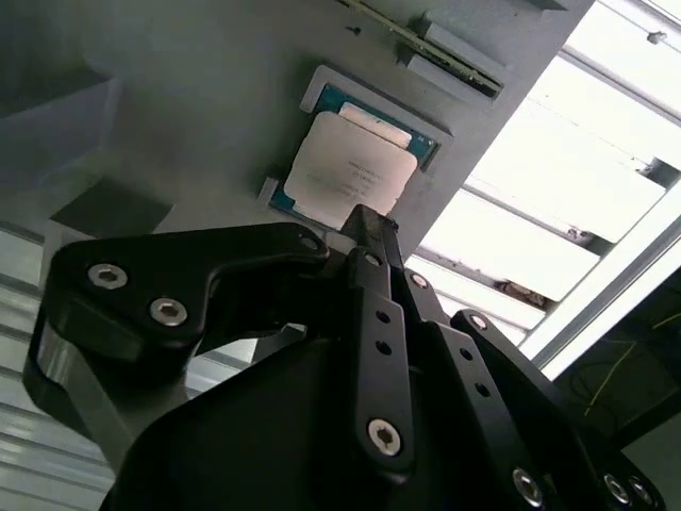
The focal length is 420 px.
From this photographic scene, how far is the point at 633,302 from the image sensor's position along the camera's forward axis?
214 millimetres

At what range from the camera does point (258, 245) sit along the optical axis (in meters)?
0.104

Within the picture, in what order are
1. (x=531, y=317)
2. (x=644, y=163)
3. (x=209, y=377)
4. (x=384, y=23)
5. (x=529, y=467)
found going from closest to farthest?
(x=529, y=467) → (x=384, y=23) → (x=644, y=163) → (x=531, y=317) → (x=209, y=377)

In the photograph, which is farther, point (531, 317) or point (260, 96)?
point (531, 317)

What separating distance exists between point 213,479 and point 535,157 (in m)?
0.174

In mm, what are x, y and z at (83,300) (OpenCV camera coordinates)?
(-41, 8, 67)

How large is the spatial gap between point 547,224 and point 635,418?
5.596 feet

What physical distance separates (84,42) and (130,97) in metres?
0.024

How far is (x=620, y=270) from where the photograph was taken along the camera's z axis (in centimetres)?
20.5

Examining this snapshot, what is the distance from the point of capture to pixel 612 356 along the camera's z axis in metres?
1.291

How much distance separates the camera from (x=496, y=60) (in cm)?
15.2

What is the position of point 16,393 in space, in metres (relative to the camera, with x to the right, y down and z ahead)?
(-0.215, 0.094, 0.277)

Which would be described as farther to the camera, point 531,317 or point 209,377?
point 209,377

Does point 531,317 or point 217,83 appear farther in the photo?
point 531,317

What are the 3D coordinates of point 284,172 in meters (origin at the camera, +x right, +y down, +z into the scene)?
(-0.023, -0.033, 0.178)

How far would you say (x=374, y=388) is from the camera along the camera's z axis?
0.073m

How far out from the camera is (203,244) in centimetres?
9.5

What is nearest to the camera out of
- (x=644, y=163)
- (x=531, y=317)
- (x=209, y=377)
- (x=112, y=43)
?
(x=112, y=43)

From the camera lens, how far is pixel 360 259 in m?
0.120

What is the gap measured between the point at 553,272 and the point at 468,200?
6.1 cm

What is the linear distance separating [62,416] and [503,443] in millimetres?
83

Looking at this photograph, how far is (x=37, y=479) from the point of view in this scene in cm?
33.9

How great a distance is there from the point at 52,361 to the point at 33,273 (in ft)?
0.609
